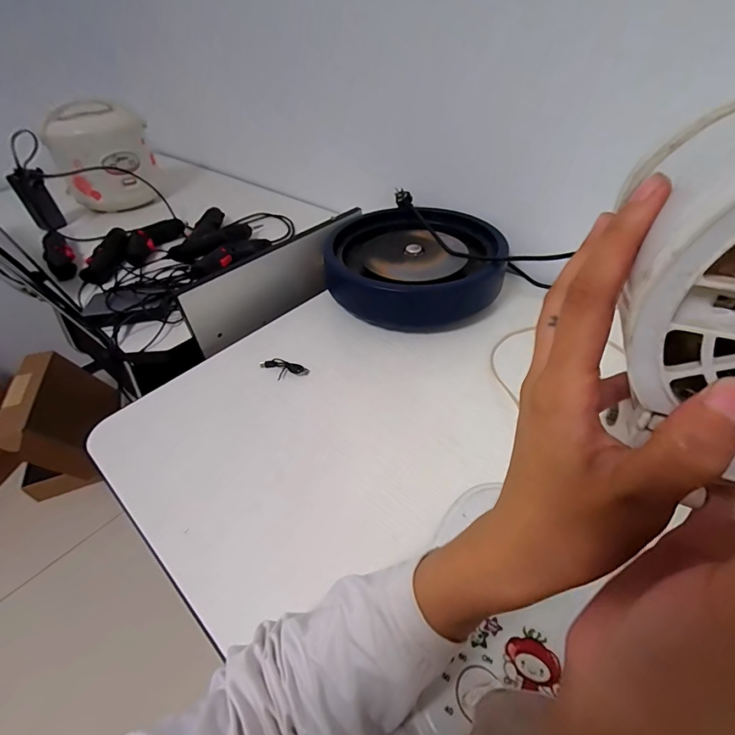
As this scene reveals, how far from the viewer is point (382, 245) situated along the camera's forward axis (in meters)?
0.682

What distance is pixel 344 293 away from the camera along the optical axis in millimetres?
630

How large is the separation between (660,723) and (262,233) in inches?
37.07

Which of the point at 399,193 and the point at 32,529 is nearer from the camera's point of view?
the point at 399,193

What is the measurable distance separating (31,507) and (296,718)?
4.542 ft

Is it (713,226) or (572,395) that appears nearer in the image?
(713,226)

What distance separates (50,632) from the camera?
3.536 feet

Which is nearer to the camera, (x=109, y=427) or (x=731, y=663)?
(x=731, y=663)

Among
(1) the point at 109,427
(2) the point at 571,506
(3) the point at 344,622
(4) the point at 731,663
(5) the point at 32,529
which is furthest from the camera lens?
(5) the point at 32,529

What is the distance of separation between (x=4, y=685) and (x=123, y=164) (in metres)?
1.393

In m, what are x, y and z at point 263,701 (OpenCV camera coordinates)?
(-0.060, 0.194, 0.223)

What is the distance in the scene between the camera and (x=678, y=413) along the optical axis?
4.62 inches

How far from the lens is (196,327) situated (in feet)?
1.977

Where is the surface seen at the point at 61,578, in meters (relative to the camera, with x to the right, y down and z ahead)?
(-0.855, 0.588, 1.073)

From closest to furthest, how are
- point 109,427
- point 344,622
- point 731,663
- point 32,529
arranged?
point 731,663 → point 344,622 → point 109,427 → point 32,529

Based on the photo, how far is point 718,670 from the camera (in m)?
0.095

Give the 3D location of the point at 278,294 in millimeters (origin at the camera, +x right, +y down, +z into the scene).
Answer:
(-160, -130, 689)

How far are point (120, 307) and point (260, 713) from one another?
0.640m

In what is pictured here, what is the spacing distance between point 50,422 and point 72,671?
72.1cm

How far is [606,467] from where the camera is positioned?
138mm

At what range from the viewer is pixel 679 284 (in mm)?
104

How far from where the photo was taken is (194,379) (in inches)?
21.65

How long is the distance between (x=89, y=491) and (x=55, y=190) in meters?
0.859
